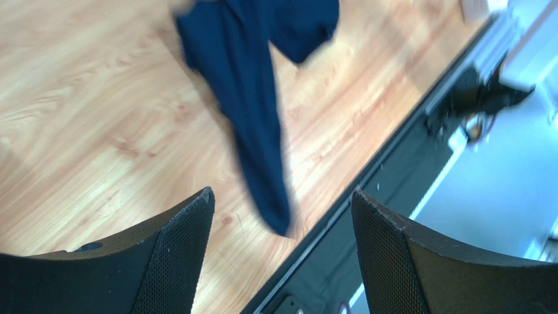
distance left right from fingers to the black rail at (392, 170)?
20.8 centimeters right
